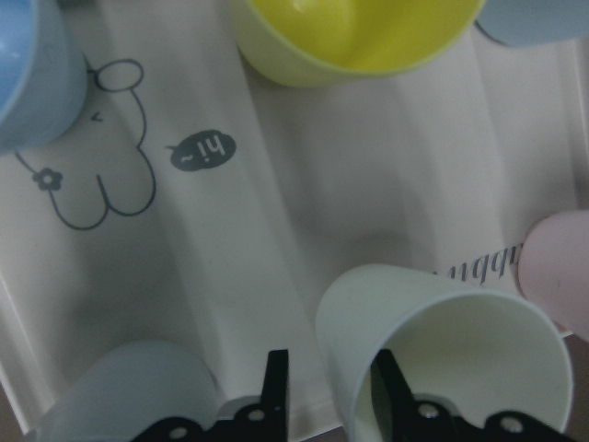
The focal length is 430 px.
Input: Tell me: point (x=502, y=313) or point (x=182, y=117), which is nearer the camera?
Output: point (x=502, y=313)
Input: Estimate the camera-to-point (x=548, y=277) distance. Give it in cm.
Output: 20.0 centimeters
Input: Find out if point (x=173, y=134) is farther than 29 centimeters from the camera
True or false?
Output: false
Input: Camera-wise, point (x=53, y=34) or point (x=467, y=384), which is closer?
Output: point (x=53, y=34)
